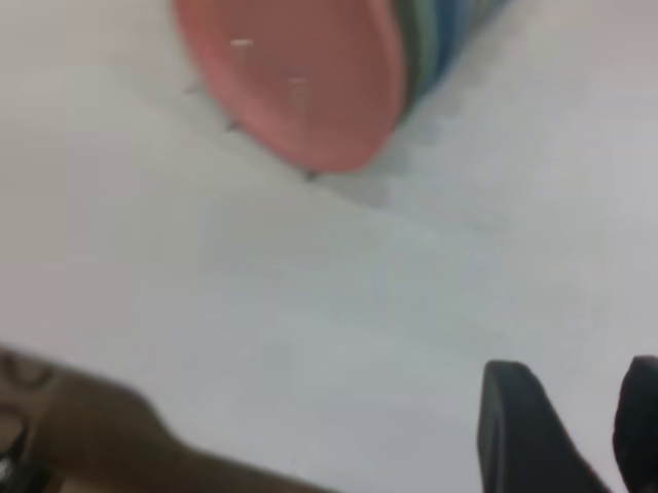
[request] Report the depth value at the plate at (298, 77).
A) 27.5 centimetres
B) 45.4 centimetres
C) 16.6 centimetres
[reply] B
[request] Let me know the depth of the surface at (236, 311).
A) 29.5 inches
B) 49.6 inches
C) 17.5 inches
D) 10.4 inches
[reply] C
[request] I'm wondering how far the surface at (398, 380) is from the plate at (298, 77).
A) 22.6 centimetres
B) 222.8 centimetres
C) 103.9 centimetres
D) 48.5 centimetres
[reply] A
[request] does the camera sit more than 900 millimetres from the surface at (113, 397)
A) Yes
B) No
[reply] B
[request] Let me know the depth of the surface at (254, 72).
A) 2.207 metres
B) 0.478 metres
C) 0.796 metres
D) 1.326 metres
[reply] B
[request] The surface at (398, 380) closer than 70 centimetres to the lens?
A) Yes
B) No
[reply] A
